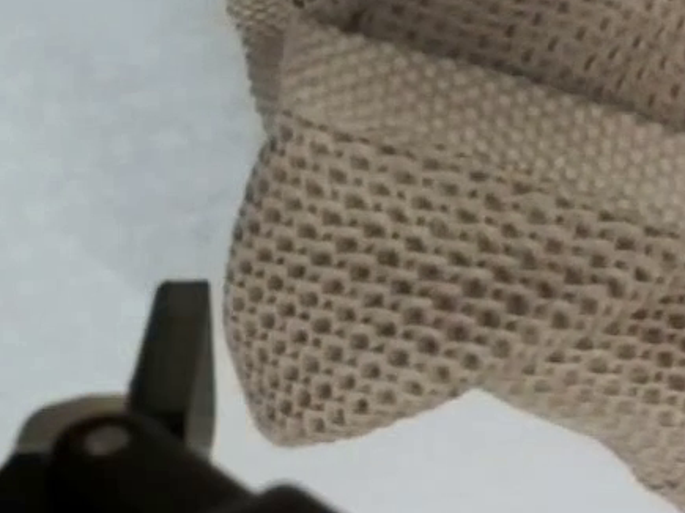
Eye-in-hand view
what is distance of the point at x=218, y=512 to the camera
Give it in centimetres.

roughly 9.9 cm

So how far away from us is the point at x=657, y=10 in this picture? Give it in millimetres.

roughly 217 mm

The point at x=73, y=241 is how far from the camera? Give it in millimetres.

roughly 313 mm

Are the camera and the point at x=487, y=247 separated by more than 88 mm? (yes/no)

yes

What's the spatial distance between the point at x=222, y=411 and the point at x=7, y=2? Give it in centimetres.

roughly 12.8 cm

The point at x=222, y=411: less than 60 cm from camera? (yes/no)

yes

